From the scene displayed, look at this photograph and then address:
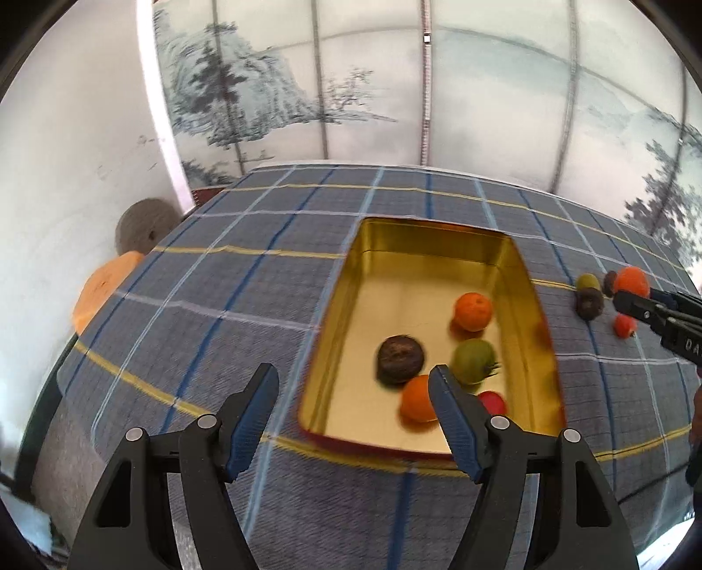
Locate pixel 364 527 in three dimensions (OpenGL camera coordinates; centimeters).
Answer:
(0.8, -15.0, -12.7)

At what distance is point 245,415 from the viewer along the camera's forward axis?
0.08 meters

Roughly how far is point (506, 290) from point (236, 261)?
1.093ft

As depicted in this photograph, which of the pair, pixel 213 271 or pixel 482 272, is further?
pixel 213 271

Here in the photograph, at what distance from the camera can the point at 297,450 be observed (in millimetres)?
169

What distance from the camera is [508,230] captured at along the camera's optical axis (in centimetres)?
35.7

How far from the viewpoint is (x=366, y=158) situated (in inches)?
38.40

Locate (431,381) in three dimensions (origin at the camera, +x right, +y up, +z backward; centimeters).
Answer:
(3.4, -3.7, -10.8)

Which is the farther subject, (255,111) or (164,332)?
(255,111)

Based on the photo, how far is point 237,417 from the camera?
0.07 metres

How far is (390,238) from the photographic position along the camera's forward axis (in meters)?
0.30

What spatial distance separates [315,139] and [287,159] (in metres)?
0.19

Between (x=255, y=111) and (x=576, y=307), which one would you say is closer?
(x=576, y=307)

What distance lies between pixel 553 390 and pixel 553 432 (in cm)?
3.2

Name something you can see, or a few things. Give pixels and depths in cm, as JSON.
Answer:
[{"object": "dark brown fruit", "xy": [400, 360], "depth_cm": 19.4}, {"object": "gold tin tray", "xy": [439, 233], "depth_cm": 28.6}, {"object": "green fruit", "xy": [474, 361], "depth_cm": 18.2}, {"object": "small red fruit", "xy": [494, 401], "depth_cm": 15.9}]

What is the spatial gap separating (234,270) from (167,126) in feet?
5.14

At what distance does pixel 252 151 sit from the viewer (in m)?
1.16

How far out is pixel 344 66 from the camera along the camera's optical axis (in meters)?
0.74
